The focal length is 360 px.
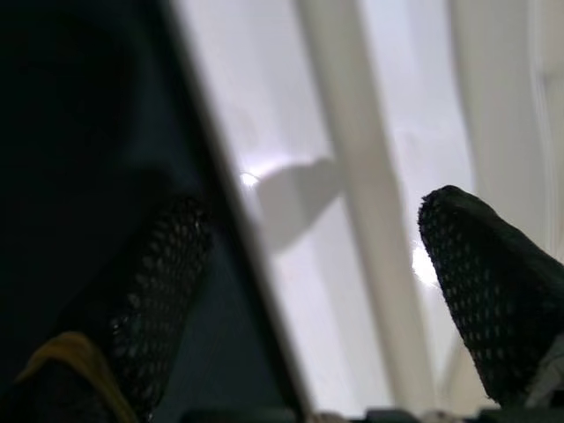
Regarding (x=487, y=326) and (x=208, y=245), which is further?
(x=208, y=245)

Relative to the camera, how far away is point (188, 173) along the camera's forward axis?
0.116 metres

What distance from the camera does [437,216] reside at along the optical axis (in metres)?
0.090

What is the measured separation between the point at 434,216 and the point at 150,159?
8.4 cm

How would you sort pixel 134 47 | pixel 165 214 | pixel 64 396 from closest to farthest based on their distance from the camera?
pixel 64 396 → pixel 165 214 → pixel 134 47

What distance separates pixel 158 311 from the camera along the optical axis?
0.068m

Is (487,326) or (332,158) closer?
(487,326)

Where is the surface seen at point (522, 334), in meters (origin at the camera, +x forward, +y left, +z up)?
(0.061, -0.041, -0.022)

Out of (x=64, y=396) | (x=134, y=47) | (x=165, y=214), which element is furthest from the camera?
(x=134, y=47)

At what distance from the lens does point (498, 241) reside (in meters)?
0.071

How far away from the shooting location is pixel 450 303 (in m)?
0.085

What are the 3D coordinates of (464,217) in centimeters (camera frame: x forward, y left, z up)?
(8.1, -4.2, -0.2)

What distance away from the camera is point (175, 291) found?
3.05 inches

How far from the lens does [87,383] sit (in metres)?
0.057

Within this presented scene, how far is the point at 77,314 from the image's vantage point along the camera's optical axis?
61 millimetres

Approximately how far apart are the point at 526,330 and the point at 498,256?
0.014m

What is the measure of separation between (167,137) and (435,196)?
8.5 centimetres

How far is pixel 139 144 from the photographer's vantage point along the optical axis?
113mm

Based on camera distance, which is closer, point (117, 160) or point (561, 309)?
point (561, 309)

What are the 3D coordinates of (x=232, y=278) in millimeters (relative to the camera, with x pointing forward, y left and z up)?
(124, 17, -25)

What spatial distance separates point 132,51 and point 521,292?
0.404 ft
